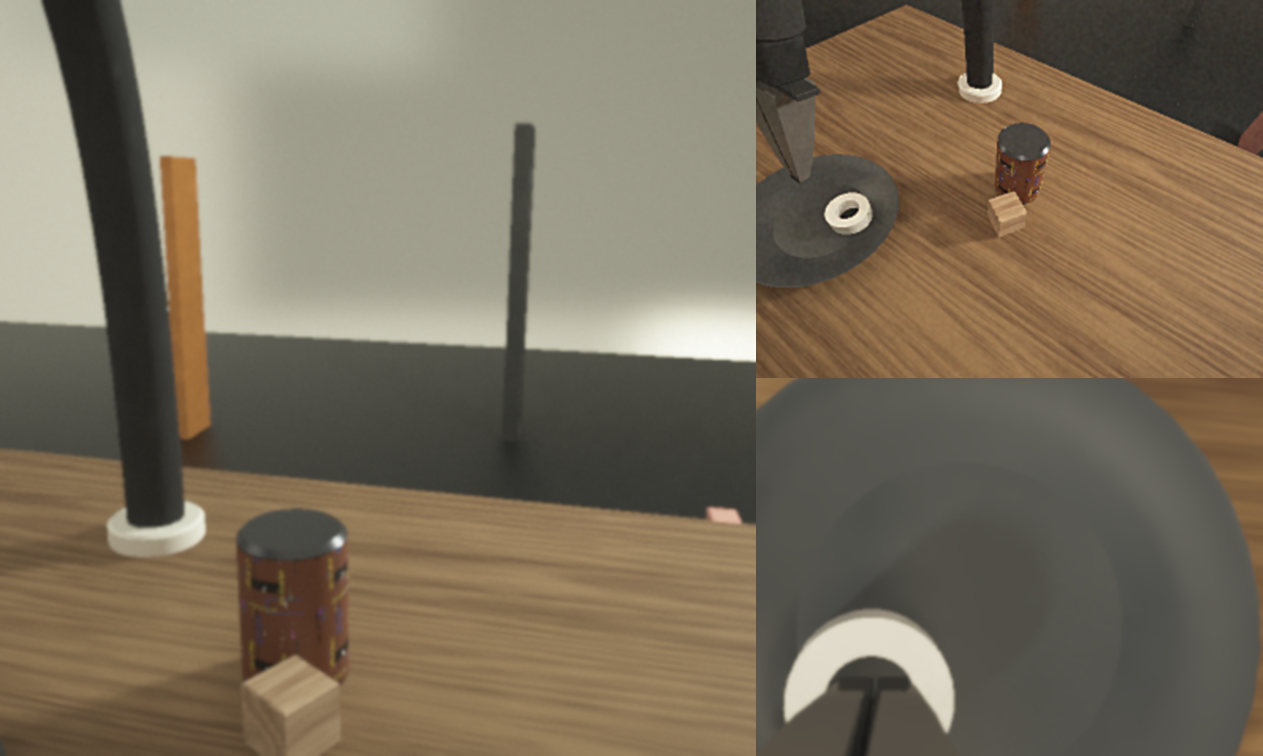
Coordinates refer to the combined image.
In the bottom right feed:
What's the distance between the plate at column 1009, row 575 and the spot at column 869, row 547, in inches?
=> Best guess: 2.2 in.
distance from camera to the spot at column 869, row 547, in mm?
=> It's roughly 246 mm from the lens.
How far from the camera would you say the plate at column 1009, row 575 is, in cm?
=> About 25.9 cm from the camera.
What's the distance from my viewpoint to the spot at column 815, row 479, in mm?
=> It's 234 mm away.
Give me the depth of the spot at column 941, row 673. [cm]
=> The camera is 23.4 cm from the spot at column 941, row 673.
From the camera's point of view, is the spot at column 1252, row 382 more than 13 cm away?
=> yes
